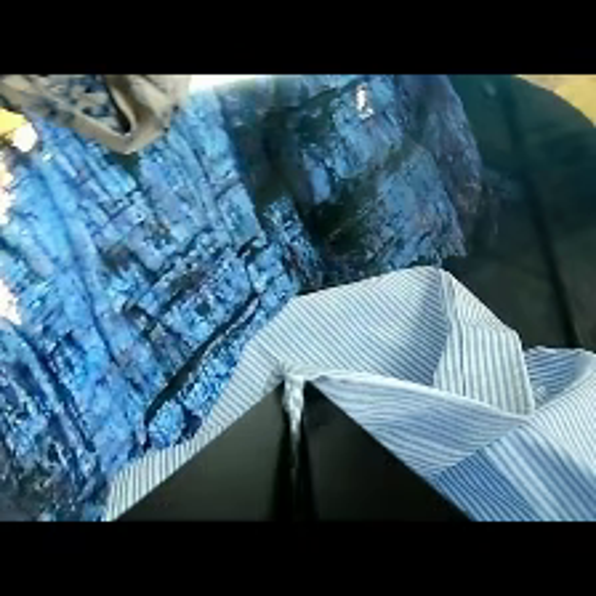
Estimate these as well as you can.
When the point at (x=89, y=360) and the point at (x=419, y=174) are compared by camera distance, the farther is the point at (x=419, y=174).
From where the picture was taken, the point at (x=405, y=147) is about 49.5 cm away.
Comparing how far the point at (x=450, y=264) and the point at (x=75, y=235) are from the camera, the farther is the point at (x=450, y=264).
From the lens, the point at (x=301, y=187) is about 47.1 cm away.
